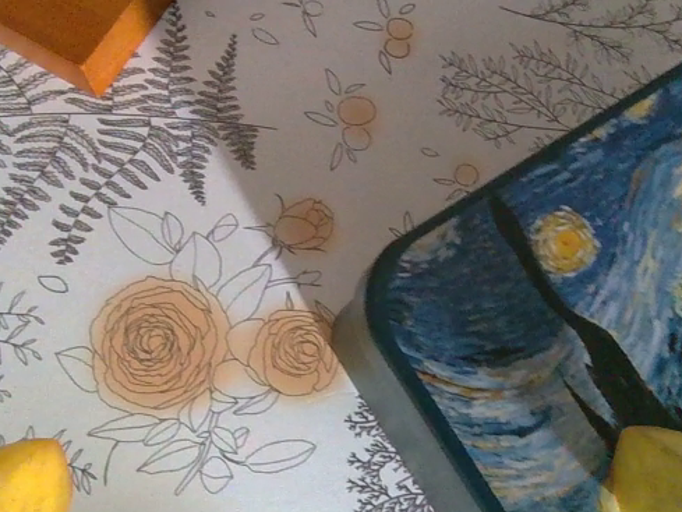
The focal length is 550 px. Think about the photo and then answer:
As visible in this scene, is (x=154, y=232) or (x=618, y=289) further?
(x=154, y=232)

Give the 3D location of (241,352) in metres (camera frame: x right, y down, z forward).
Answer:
(-0.030, 0.029, 0.163)

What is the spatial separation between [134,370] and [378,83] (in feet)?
0.41

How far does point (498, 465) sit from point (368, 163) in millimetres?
114

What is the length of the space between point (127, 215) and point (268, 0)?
0.299 ft

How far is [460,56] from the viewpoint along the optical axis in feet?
0.65

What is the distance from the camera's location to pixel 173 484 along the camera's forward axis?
0.15 metres

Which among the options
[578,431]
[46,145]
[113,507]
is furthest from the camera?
[46,145]

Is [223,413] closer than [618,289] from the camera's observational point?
No

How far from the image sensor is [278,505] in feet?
0.51

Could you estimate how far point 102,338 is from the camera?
6.22 inches

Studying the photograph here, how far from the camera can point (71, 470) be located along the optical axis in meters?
0.15

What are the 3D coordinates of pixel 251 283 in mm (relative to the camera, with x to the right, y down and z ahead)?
(-28, 9, 168)

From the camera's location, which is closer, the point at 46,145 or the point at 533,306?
the point at 533,306

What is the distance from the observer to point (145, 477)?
0.15 metres

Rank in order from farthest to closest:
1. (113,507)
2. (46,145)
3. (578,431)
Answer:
(46,145) → (113,507) → (578,431)

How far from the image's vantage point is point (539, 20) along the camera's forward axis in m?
0.21

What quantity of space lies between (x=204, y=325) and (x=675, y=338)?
0.396 feet

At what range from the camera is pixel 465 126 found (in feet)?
0.63

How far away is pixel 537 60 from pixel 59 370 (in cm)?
19.2

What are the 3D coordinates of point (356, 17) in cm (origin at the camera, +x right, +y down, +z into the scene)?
(0.5, -8.5, 19.5)

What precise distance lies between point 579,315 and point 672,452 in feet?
0.09

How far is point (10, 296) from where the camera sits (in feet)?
0.52
